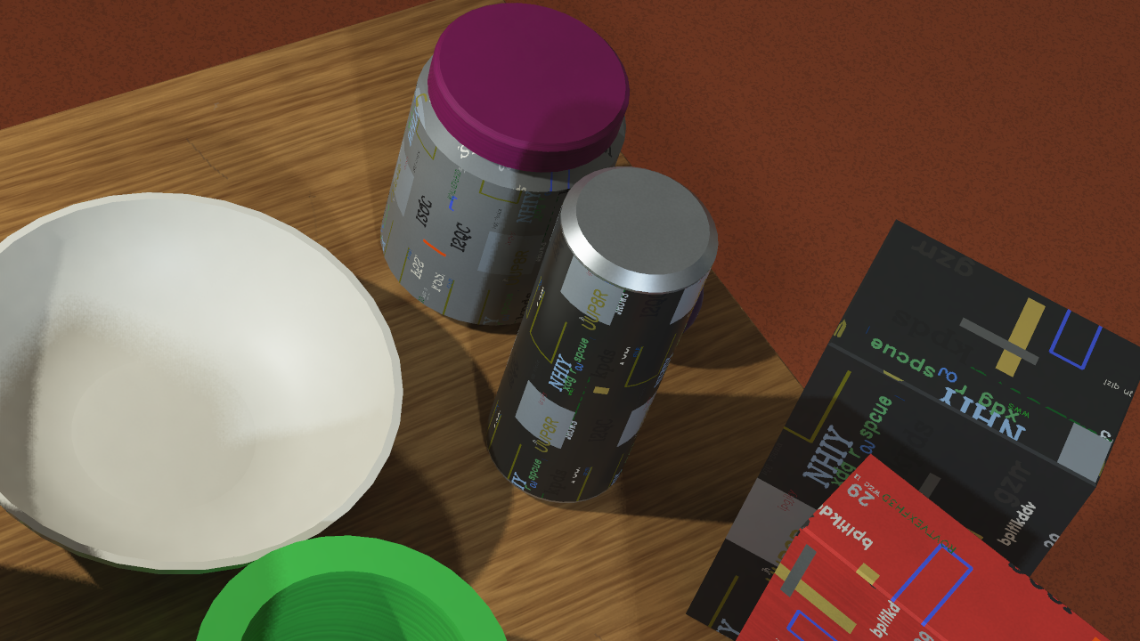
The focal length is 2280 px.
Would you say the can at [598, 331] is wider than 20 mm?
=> yes
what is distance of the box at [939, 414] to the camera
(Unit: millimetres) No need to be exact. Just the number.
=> 687
